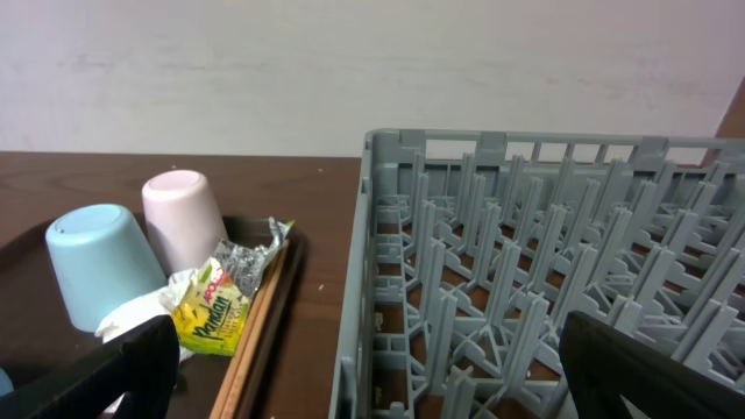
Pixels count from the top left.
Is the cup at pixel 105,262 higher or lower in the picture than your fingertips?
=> higher
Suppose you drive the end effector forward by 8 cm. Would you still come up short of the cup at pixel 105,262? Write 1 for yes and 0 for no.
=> 1
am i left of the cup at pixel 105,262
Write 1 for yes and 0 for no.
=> 0
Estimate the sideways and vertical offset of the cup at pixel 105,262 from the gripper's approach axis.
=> left: 19.5 cm, down: 8.0 cm
